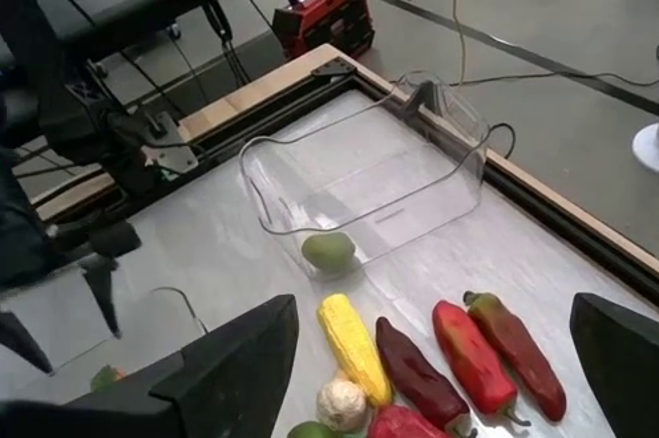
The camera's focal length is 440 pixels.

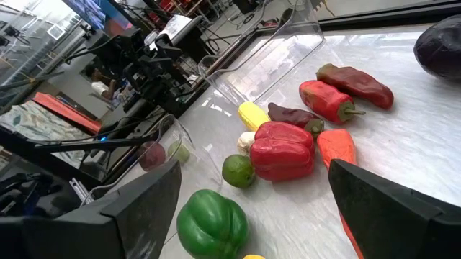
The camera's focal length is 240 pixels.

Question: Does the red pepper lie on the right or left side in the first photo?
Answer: Right

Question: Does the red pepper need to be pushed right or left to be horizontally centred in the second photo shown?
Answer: Left

